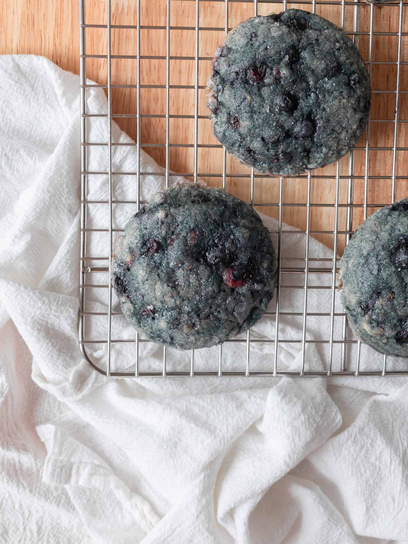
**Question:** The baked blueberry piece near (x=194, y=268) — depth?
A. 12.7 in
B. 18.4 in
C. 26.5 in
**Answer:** A

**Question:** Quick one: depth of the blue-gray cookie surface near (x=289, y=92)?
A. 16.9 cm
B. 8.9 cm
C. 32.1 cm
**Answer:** C

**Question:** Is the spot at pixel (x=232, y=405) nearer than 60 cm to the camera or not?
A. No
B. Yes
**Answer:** B

